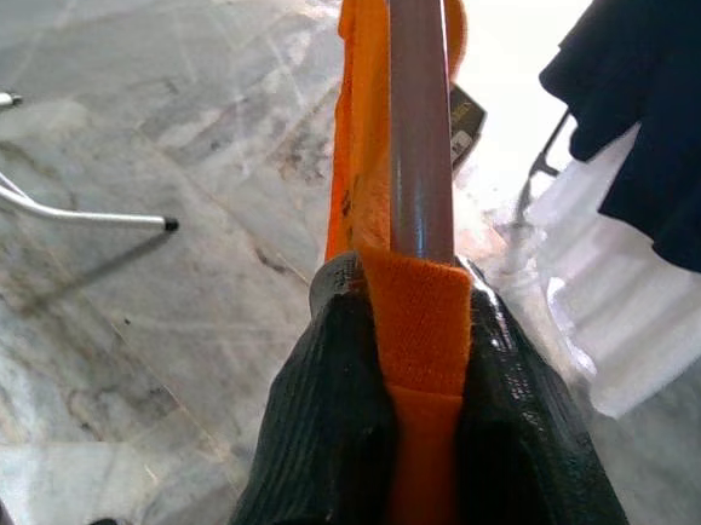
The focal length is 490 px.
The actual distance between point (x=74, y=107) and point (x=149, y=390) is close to 75.7 cm.
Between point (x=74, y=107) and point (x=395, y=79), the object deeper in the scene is point (x=74, y=107).
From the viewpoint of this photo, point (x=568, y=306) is 86.2 cm away.
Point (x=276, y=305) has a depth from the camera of 90.9 cm.
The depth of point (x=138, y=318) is 86.6 cm.
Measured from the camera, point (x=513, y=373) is 6.0 cm away.
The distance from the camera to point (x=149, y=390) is 79.5 cm.
